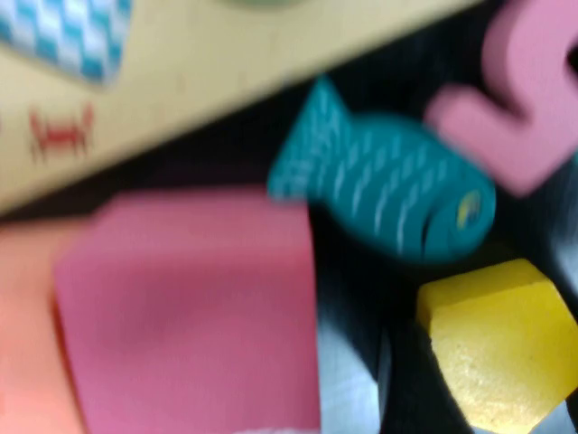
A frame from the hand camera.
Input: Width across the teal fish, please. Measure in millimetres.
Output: 24 mm
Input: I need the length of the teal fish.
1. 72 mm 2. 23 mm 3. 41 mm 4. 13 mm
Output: 3.
